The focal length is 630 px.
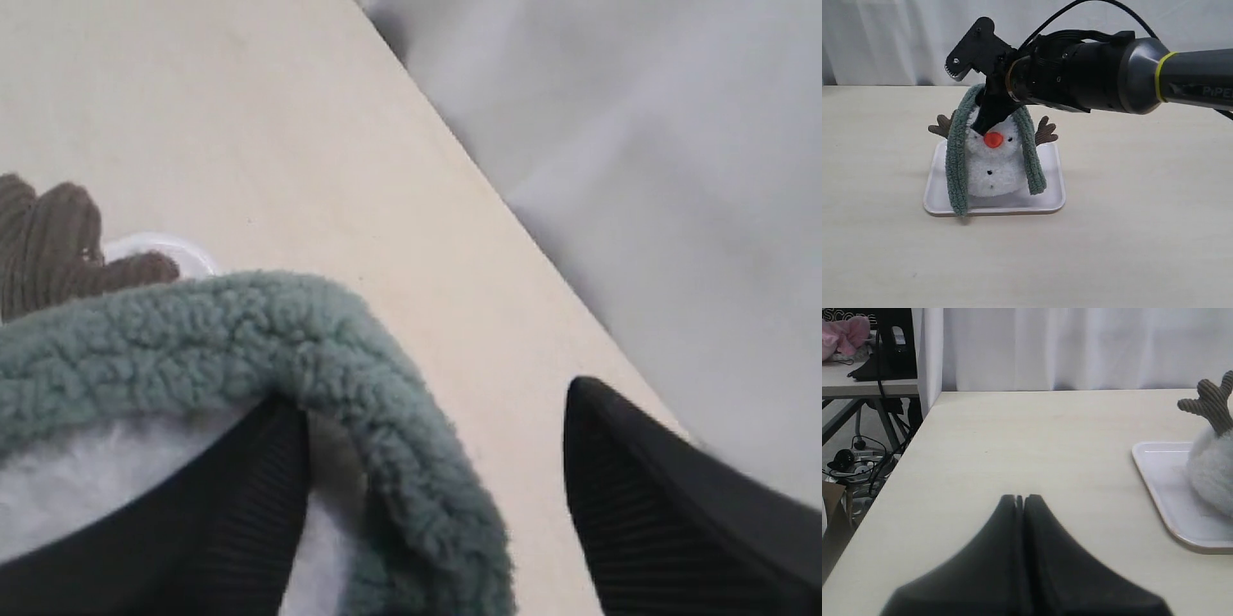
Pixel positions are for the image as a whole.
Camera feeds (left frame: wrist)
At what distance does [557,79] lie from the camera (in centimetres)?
39.2

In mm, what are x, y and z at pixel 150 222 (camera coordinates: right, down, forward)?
(-127, -30, 313)

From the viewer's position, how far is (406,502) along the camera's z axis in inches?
4.20

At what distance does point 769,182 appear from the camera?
0.345 meters

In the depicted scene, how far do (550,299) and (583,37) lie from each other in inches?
6.58

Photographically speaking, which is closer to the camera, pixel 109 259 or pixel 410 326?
pixel 109 259

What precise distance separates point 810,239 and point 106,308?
358mm

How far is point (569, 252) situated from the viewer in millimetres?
443

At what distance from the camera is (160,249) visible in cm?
30.4

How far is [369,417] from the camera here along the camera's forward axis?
107 mm

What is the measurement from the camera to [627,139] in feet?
1.253

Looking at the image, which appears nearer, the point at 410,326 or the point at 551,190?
the point at 410,326

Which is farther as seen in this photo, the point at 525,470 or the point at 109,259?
the point at 525,470

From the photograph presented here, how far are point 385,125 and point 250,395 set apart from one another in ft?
1.101

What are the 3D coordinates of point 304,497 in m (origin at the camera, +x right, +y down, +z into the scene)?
(-0.019, 0.039, 0.115)

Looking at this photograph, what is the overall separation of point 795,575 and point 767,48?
33.2 cm

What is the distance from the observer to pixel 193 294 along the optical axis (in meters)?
0.112
